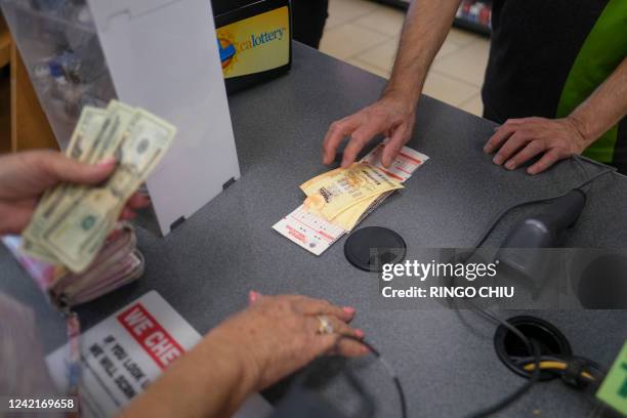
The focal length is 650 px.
- the lottery ticket near <350, 216> to the us dollar bill near <107, 198> depth separation (cm): 16.7
- the us dollar bill near <107, 198> to the lottery ticket near <350, 216> dist (cm): 29.1
- camera depth of the point at <544, 73> (cm): 100.0
- the point at <594, 28> vs the point at <4, 224> nearer: point at <4, 224>
- the point at <272, 33> depth (cm): 97.5
- d(the point at <544, 73>, the point at <4, 224>) (cm): 78.2
- the point at <272, 33> → the point at <594, 28> length (cm): 45.9
